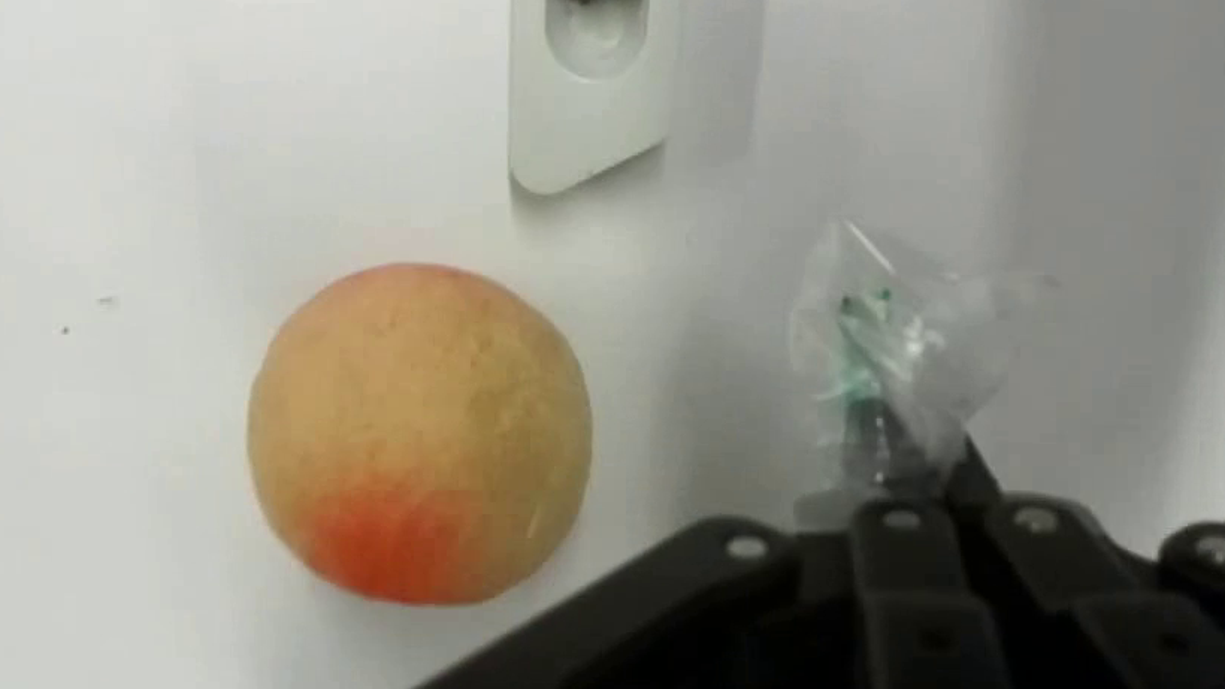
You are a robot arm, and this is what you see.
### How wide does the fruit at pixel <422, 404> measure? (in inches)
approximately 2.7 in

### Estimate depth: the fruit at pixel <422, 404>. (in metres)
approximately 0.207 m

